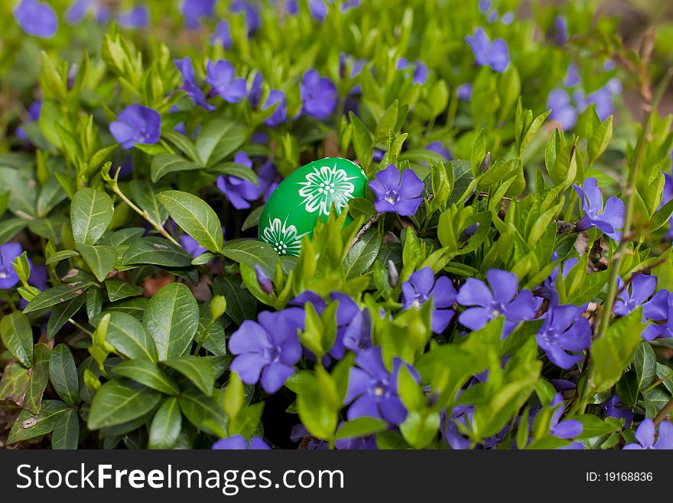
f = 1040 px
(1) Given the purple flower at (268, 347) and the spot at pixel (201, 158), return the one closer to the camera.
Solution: The purple flower at (268, 347)
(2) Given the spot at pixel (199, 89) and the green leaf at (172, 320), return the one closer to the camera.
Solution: The green leaf at (172, 320)
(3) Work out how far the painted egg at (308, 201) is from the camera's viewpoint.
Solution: 50.1 cm
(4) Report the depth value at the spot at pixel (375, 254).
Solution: 49.7 cm
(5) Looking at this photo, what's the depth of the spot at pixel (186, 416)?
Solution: 44.6 cm
